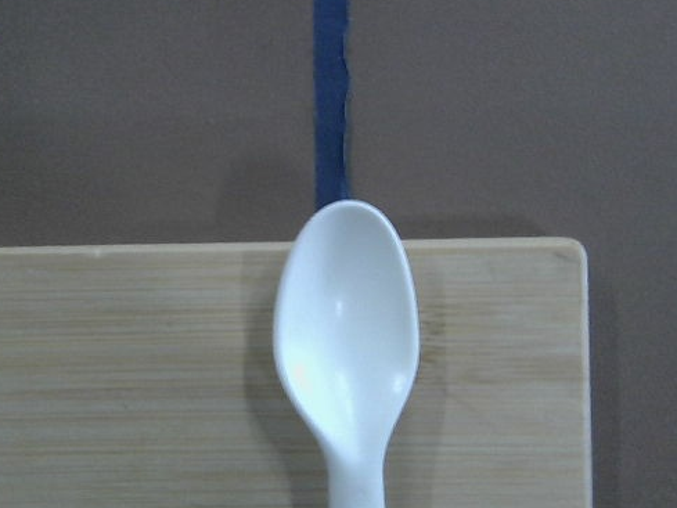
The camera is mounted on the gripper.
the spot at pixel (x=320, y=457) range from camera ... 161 mm
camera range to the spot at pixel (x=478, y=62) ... 178 mm
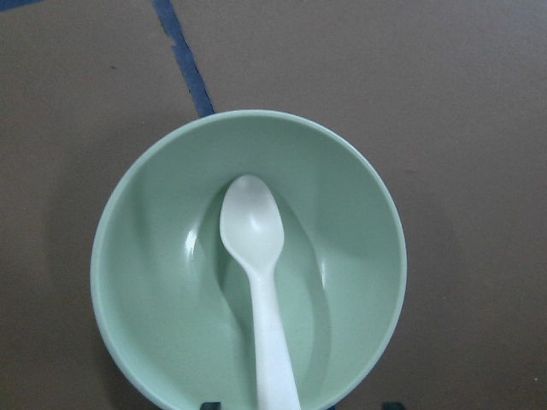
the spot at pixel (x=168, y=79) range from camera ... 216 mm
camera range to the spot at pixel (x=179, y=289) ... 196 mm
